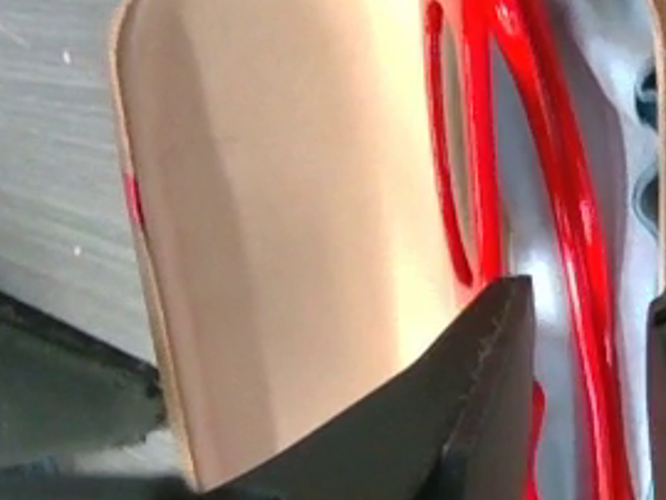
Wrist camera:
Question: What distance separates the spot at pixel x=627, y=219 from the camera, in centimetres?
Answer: 16.6 cm.

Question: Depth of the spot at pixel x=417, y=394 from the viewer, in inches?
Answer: 4.1 in.

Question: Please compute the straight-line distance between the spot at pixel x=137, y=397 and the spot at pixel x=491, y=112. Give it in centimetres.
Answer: 9.1 cm.

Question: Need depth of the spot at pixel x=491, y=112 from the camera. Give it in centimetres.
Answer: 16.8 cm.

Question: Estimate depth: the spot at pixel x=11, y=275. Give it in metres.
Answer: 0.452 m.

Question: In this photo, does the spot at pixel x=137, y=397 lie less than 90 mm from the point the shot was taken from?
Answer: No.

